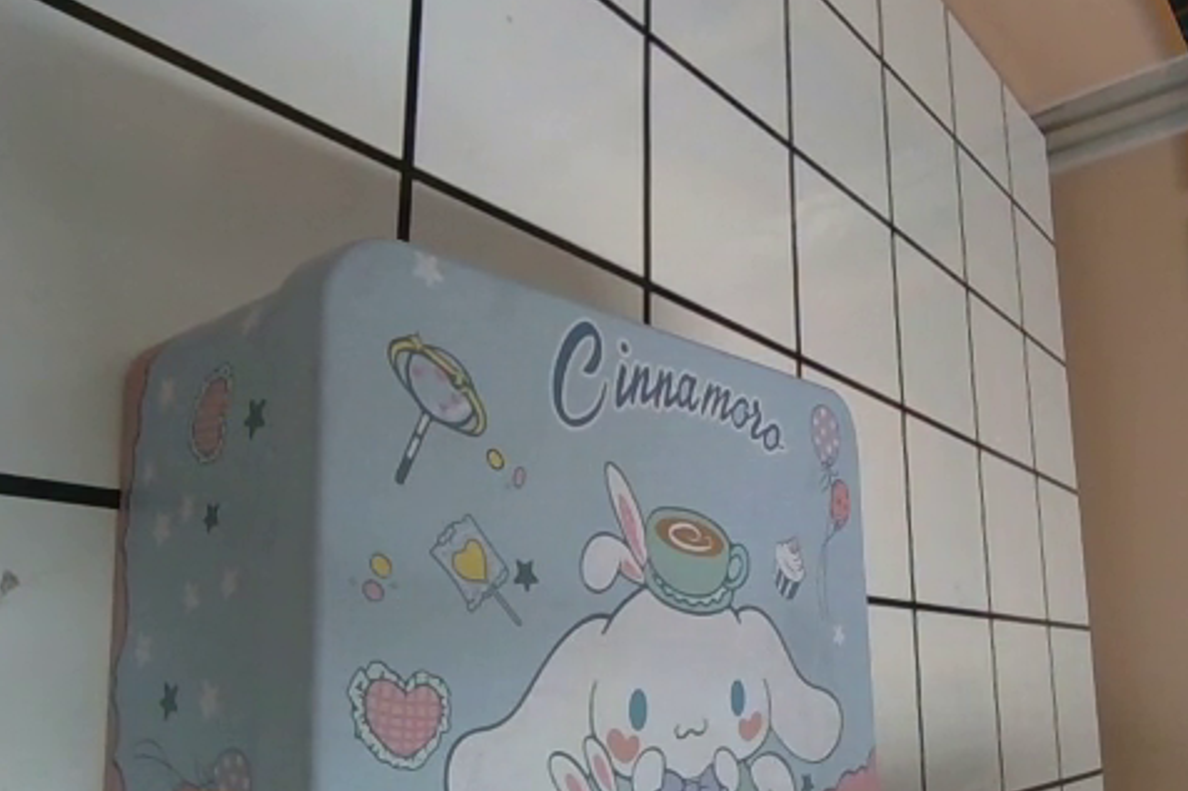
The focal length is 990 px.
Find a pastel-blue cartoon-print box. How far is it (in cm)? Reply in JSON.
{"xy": [490, 585], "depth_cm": 17.4}
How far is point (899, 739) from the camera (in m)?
0.451
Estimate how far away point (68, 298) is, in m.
0.193
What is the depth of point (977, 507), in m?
0.568
